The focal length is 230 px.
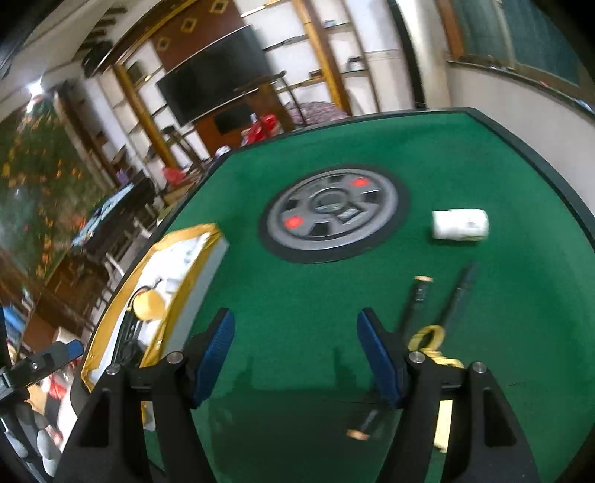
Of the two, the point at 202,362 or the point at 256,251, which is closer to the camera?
the point at 202,362

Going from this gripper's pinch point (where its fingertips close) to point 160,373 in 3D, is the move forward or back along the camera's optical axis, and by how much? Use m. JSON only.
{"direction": "back", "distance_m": 0.067}

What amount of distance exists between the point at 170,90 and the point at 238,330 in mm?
2712

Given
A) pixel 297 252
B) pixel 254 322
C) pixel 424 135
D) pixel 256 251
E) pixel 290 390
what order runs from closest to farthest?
1. pixel 290 390
2. pixel 254 322
3. pixel 297 252
4. pixel 256 251
5. pixel 424 135

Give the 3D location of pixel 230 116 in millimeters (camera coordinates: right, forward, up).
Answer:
(-699, 2074, 1427)

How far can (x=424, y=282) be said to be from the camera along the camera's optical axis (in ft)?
0.59

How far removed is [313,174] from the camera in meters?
0.41

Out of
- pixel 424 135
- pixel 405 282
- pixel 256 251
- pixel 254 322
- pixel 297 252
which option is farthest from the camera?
pixel 424 135

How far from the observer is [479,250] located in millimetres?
185

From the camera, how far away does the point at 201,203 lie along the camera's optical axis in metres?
0.51

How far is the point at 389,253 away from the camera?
0.758 feet

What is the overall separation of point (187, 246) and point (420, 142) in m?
0.47

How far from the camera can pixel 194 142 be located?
2351mm

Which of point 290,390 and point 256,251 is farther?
point 256,251

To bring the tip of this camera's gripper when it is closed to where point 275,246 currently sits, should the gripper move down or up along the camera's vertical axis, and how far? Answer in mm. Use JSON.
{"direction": "up", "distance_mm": 42}

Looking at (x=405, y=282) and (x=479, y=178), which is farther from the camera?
(x=479, y=178)

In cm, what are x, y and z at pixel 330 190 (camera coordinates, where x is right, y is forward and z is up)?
(5.4, 35.0, 9.5)

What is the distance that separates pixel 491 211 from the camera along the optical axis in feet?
0.68

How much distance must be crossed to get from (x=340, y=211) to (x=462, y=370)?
26.2cm

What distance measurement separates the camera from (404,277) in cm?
20.4

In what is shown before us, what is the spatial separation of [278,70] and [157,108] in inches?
61.06

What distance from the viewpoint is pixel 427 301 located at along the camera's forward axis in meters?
0.18

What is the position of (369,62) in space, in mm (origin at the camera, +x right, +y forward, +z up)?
(662, 1459, 1696)

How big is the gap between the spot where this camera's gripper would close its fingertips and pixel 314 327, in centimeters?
8.3

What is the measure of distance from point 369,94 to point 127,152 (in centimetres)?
323.6

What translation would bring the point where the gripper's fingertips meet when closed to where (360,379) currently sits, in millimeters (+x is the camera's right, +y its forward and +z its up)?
(50, 25, -65)

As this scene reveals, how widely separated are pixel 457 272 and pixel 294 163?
1.319 ft
